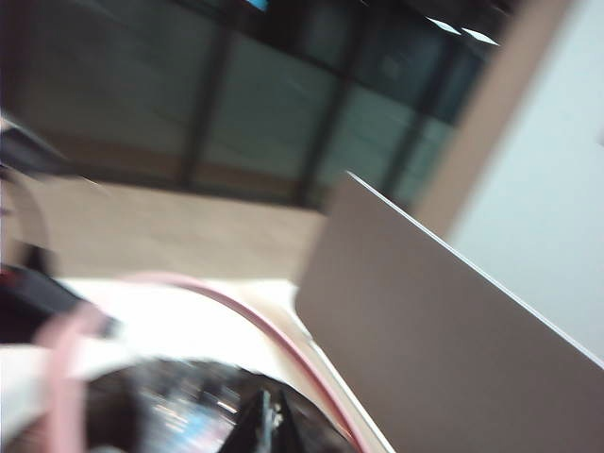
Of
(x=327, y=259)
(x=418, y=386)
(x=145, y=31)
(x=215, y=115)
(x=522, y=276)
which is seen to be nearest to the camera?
(x=418, y=386)

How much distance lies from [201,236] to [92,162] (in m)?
0.857

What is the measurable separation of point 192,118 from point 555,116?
2.176 m

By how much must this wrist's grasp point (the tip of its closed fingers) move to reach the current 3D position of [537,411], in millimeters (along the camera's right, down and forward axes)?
(290, 190, 430)

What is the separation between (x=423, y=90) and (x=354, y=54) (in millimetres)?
841

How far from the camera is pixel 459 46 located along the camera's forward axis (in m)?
3.794

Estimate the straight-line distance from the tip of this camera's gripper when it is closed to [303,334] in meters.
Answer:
0.819

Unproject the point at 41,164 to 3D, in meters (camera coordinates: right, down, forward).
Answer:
(-0.168, -0.038, 0.271)

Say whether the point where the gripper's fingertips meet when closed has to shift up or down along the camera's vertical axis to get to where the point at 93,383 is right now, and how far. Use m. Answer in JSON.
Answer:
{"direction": "down", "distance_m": 0.075}

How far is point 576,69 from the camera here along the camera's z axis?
69.28 inches

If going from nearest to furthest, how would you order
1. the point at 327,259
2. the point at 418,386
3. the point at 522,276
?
the point at 418,386 → the point at 327,259 → the point at 522,276

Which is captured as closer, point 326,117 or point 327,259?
point 327,259

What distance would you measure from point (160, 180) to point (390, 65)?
6.721 ft

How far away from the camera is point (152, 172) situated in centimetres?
301.3

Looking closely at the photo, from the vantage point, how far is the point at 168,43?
264.1 centimetres

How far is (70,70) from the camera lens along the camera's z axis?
96.35 inches

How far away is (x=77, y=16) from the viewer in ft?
7.685

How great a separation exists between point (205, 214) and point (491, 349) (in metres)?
2.644

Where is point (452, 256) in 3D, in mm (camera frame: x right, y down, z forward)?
(212, 45, 629)

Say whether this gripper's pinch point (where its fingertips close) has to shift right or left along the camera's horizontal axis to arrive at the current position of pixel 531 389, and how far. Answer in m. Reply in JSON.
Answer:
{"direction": "right", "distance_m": 0.286}

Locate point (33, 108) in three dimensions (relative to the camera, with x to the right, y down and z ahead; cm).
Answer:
(-156.2, -66.8, 245.5)

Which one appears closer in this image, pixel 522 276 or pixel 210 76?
pixel 522 276

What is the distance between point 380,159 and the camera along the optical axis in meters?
4.003

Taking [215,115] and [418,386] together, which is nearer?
[418,386]

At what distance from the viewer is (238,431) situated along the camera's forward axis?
0.258 feet

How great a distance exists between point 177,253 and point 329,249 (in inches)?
70.78

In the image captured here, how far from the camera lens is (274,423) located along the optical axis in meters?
0.083
